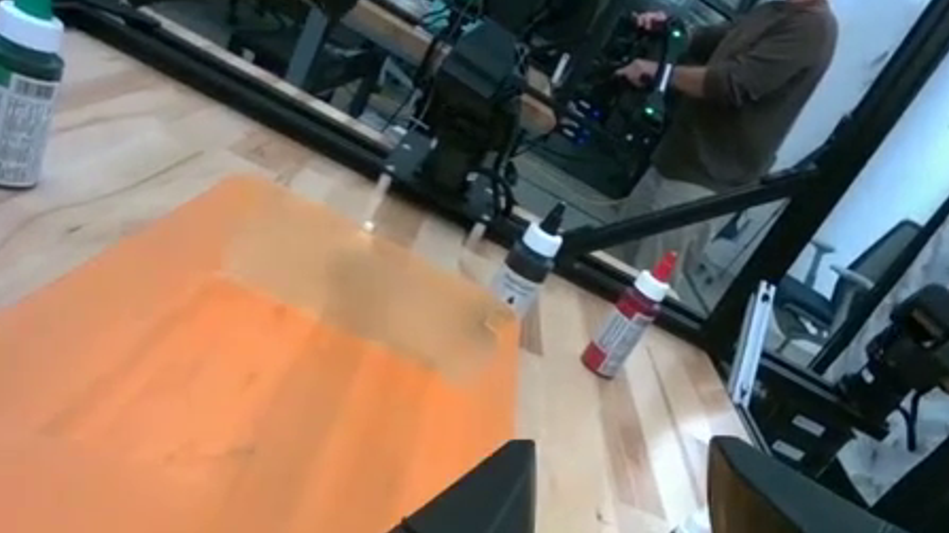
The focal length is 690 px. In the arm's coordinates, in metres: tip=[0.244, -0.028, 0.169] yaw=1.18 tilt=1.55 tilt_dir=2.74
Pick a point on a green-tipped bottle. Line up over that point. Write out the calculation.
Green-tipped bottle: at (20, 66)
Going straight down, the gripper lands: below the image
Gap right in the image: about -0.297 m
Gap up in the image: about 0.298 m
Image right, in the arm's axes = (cos(yaw), sin(yaw)) = (cos(1.18), sin(1.18)) = (0.381, 0.925)
Image up, in the arm's axes = (-sin(yaw), cos(yaw)) = (-0.925, 0.381)
Move = gap right * image right + gap up * image up = -0.297 * (0.381, 0.925) + 0.298 * (-0.925, 0.381) = (-0.389, -0.161) m
Target = tip + move = (0.244, -0.028) + (-0.389, -0.161) = (-0.145, -0.189) m
Distance to move = sqrt((-0.389)^2 + (-0.161)^2) = 0.421 m
Lined up before the move (within 0.02 m)? 0.421 >= 0.02, so no
